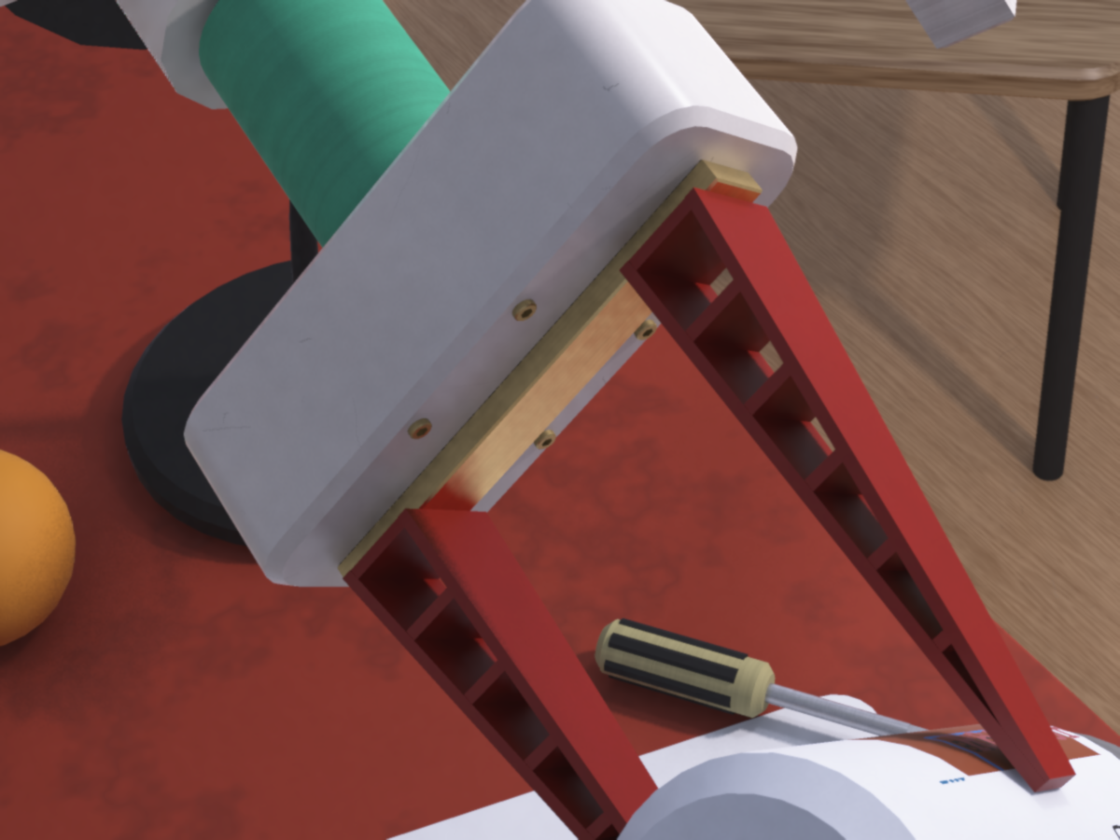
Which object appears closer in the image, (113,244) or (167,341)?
(167,341)

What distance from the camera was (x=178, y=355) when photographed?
88.1 centimetres

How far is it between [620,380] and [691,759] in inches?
7.32

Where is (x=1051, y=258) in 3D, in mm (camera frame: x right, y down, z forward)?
(495, -163, 2231)

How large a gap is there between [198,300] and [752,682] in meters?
0.299

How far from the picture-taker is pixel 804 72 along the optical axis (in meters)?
1.745

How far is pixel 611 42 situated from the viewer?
41.6 cm

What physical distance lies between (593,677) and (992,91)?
1.058 metres

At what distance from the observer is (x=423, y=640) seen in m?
0.453

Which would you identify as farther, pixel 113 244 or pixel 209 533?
pixel 113 244

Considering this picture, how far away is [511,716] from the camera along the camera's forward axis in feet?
1.469

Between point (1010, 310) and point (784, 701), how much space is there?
58.93 inches

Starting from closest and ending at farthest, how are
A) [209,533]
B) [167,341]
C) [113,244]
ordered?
1. [209,533]
2. [167,341]
3. [113,244]

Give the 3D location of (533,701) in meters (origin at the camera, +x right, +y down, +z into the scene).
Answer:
(-0.005, 0.055, 0.434)

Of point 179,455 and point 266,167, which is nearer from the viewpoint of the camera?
point 179,455

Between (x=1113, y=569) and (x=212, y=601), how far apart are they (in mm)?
1285

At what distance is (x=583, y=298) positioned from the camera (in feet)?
1.427

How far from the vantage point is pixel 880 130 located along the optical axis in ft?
7.860

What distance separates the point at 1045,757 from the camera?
1.245ft

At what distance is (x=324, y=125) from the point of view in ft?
1.516

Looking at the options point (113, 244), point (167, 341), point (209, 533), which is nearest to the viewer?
point (209, 533)

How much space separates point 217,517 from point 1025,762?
0.489 meters

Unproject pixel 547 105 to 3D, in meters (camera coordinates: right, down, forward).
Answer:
(-0.002, -0.059, 0.419)
